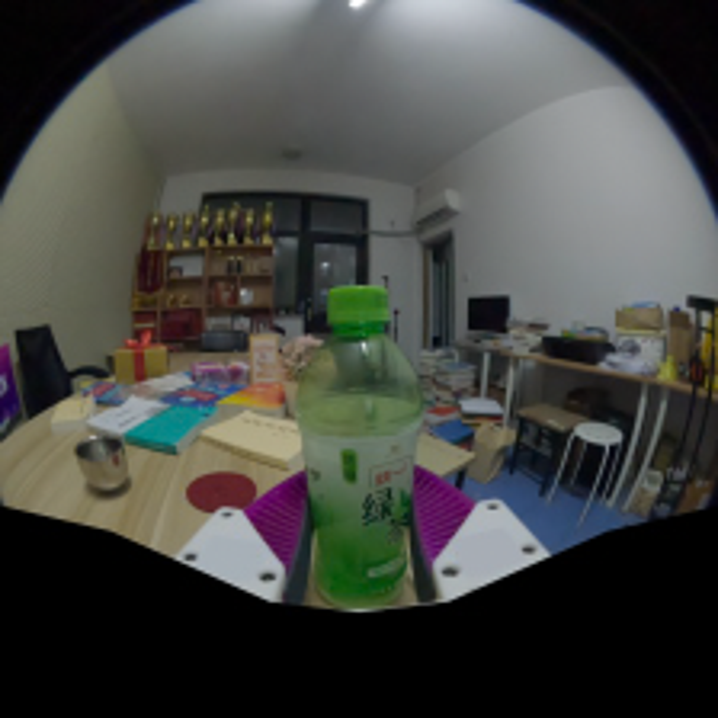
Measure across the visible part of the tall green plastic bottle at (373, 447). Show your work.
Actual size ≈ 4.4 cm
Endpoints: (302, 447), (415, 447)
Apparent size = 415 − 302 = 113 px
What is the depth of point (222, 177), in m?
2.796
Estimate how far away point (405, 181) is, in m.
3.539
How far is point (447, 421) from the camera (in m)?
1.843
